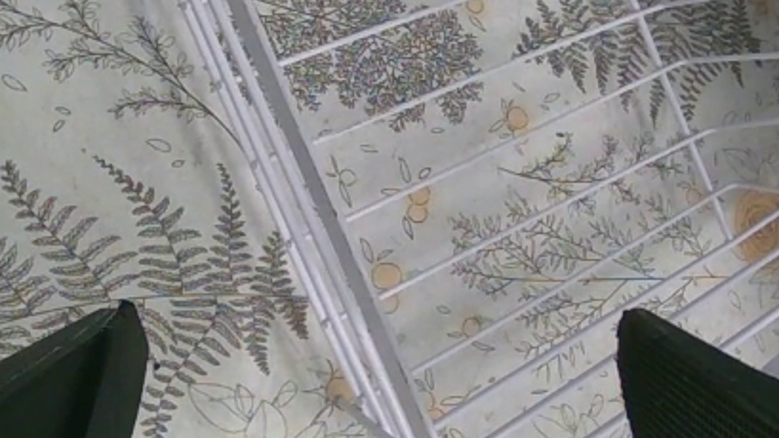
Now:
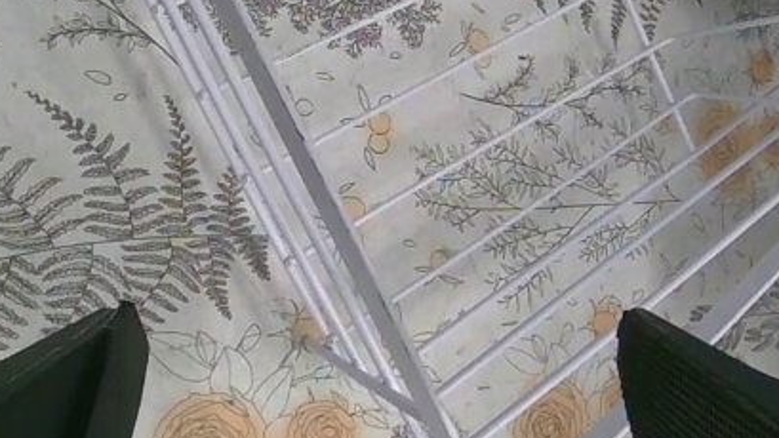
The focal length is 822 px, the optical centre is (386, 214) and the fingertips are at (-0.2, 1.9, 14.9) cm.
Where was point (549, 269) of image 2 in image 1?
[581, 340]
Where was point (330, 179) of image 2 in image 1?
[361, 243]
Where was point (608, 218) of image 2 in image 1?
[643, 293]
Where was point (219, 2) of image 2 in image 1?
[265, 78]
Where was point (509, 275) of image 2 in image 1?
[540, 344]
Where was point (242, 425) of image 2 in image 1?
out of view
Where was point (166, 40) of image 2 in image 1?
[225, 112]
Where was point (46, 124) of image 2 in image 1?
[110, 187]
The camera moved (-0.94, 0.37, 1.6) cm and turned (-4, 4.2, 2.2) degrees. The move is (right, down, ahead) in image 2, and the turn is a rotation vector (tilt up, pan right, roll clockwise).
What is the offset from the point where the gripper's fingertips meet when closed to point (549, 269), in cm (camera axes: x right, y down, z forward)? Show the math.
In image 1: (581, 340)
Lens distortion: small
Without the rotation = (581, 340) rotated by (4, -4.2, -2.2) degrees = (521, 274)
Disparity in x = 521 - 549 = -28 px
Pixels from centre = 521 - 386 = 135 px
Depth = (focal length · move right - pixels from centre · move ahead) / disparity = (822 · (-0.94) - 135 · 1.6) / (-28) = (-772.68 - 216) / (-28) = -988.68 / (-28) = 35.3 cm
Right of the camera = (x - centre x) · depth / focal length = (549 - 386) · 35.3 / 822 = 7.0 cm
Down from the camera = (y - centre y) · depth / focal length = (269 - 214) · 35.3 / 822 = 2.4 cm
From the fingertips = (right, down, depth) - fingertips = (7.0, 2.4, 35.3) - (-0.2, 1.9, 14.9) = (7.2, 0.5, 20.4) cm
Between the fingers? no
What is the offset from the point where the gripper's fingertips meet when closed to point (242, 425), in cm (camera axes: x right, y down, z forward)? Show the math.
In image 1: out of view, so can't triangulate
Estimated depth ≈ 28.0 cm
Right of the camera = (x - centre x) · depth / focal length = (242 - 386) · 28.0 / 822 = -4.9 cm
Down from the camera = (y - centre y) · depth / focal length = (425 - 214) · 28.0 / 822 = 7.2 cm
From the fingertips = (right, down, depth) - fingertips = (-4.9, 7.2, 28.0) - (-0.2, 1.9, 14.9) = (-4.7, 5.3, 13.1) cm
Between the fingers? no
